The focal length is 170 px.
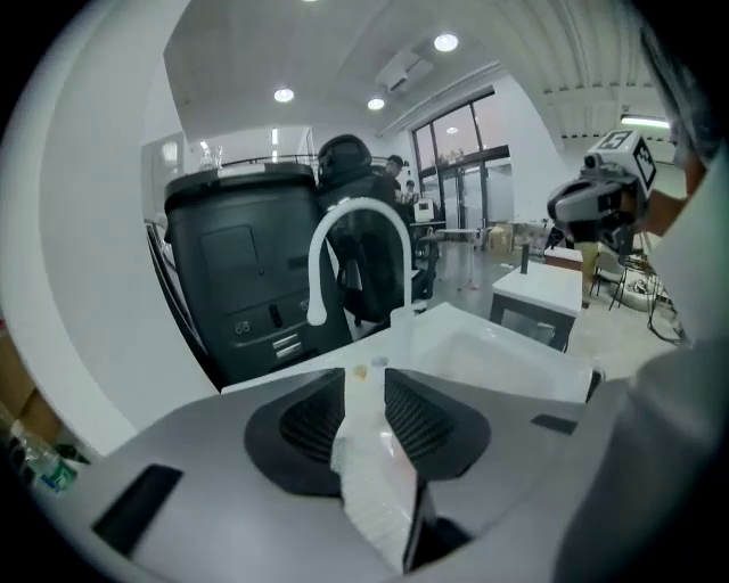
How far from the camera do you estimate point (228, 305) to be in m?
0.44

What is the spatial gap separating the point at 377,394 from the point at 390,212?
359 mm

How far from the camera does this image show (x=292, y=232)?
1.686ft

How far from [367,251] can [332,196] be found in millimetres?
289

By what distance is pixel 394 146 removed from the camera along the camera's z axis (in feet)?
16.53

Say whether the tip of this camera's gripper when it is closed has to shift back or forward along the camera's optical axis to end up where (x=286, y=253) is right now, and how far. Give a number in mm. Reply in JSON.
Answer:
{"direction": "forward", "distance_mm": 404}

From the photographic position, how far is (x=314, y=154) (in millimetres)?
4332

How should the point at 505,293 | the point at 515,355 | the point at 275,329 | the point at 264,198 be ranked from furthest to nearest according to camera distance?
1. the point at 505,293
2. the point at 275,329
3. the point at 264,198
4. the point at 515,355

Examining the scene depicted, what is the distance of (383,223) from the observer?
662 millimetres

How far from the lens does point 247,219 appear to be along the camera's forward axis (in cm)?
42.3

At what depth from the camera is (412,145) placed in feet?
16.64

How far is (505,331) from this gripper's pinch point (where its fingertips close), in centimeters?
46.7

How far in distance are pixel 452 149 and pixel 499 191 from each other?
1.98 metres

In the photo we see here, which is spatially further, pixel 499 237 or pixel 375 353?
pixel 499 237

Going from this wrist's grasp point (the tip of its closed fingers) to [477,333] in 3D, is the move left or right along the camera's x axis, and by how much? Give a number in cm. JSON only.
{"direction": "right", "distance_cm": 30.9}

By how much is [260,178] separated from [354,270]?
1.790 ft

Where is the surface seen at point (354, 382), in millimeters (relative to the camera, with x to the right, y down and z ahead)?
(-23, 203, 350)

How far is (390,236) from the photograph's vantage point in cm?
68.9

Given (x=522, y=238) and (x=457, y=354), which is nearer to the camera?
(x=457, y=354)

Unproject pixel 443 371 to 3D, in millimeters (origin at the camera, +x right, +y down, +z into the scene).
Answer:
(228, 240, 448)

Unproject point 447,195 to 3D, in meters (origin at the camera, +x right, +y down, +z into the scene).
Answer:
(2.695, -3.129, 4.937)

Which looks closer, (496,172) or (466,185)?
(496,172)

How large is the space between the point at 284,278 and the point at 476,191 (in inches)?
227.28

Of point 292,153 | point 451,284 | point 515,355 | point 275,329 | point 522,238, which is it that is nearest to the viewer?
point 515,355

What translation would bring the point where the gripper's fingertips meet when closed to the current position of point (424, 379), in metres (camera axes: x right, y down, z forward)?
(0.022, -0.007, -0.030)

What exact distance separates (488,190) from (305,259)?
5540mm

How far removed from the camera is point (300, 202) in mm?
515
